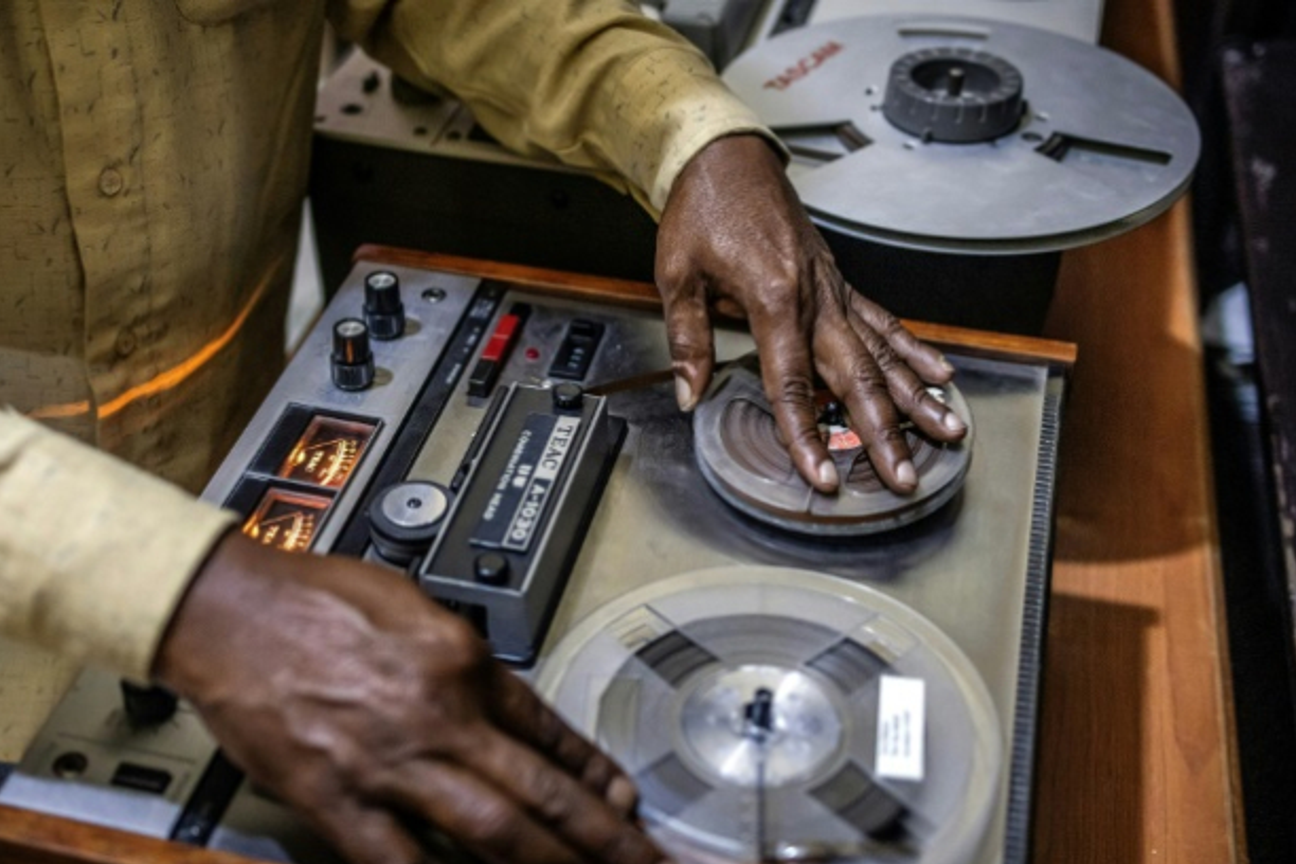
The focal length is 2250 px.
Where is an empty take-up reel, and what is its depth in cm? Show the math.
Position in the image: (782, 486)
Opposite edges: (695, 443), (962, 486)
Size in the image = √((962 − 695)² + (486 − 443)²) = 270 px
Physical size ≈ 12.2 cm
Depth = focal length × physical size ÷ size in the image = 2250 × 12.2 ÷ 270 = 101.7 cm
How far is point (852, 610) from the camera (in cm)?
95.6
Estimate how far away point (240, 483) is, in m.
1.025
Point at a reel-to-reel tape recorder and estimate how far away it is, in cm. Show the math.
Position in the image: (663, 623)
Opposite edges: (214, 488), (1028, 733)
Size in the image = √((1028 − 214)² + (733 − 488)²) = 850 px
Physical size ≈ 36.0 cm
Depth = focal length × physical size ÷ size in the image = 2250 × 36.0 ÷ 850 = 95.3 cm
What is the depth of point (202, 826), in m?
0.884
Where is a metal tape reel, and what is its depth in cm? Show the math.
Position in the image: (987, 181)
Opposite edges: (725, 79), (1195, 164)
Size in the image = √((1195 − 725)² + (164 − 79)²) = 478 px
Physical size ≈ 26.8 cm
Depth = focal length × physical size ÷ size in the image = 2250 × 26.8 ÷ 478 = 126.2 cm
